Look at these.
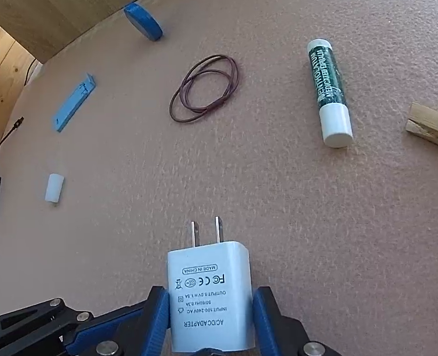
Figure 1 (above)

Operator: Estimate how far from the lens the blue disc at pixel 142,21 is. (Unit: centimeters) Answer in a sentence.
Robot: It's roughly 24.1 cm from the lens.
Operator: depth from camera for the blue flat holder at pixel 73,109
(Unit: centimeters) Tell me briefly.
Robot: Roughly 31.0 cm.
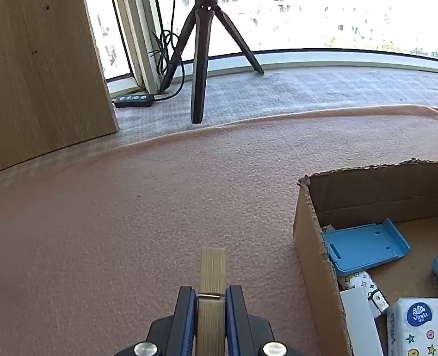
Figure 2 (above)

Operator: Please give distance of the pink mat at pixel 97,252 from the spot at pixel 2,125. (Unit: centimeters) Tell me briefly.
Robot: ~28.5 cm
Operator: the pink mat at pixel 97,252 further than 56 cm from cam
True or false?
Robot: false
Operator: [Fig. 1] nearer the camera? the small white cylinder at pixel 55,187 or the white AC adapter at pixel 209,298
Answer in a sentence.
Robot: Pretty sure it's the white AC adapter.
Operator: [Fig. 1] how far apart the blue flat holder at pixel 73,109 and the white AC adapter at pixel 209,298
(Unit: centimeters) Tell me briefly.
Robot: Estimated: 29.9 cm.
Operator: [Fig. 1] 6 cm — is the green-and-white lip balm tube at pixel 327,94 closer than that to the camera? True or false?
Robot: false
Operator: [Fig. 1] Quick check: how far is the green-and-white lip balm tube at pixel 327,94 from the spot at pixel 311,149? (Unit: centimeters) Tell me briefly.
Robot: Close to 3.1 cm.
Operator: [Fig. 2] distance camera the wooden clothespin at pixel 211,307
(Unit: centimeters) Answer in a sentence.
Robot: That's 10.7 cm.
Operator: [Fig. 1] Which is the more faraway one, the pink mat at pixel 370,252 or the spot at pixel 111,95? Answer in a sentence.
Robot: My answer is the spot at pixel 111,95.
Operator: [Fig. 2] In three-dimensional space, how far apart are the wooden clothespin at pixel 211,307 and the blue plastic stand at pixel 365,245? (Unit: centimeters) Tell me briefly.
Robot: Somewhere around 14.2 cm.
